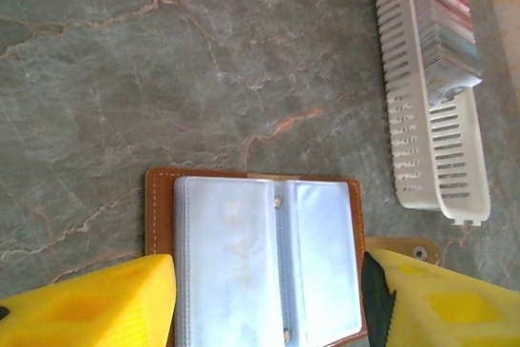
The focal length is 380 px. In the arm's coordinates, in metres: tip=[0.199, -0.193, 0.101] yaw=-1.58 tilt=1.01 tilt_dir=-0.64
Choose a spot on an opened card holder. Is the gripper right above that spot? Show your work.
Opened card holder: at (258, 264)
Where the gripper would land: (121, 263)
Gap right in the image ≈ 0.066 m
Gap up in the image ≈ -0.002 m
Image right, in the arm's axes = (cos(yaw), sin(yaw)) = (cos(-1.58), sin(-1.58)) = (-0.009, -1.000)
Image up, in the arm's axes = (-sin(yaw), cos(yaw)) = (1.000, -0.009)
Move = gap right × image right + gap up × image up = 0.066 × (-0.009, -1.000) + (-0.002) × (1.000, -0.009) = (-0.003, -0.066) m
New position = tip + move = (0.199, -0.193) + (-0.003, -0.066) = (0.196, -0.259) m
Distance to move = √((-0.003)² + (-0.066)²) = 0.066 m
Lined up (within 0.02 m)? 0.066 ≥ 0.02, so no
